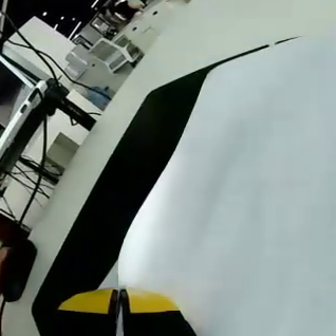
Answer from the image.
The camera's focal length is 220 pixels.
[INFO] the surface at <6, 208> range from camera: 135.3 centimeters
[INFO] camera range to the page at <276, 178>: 10.0 centimeters
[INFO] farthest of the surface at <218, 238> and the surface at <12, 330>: the surface at <12, 330>
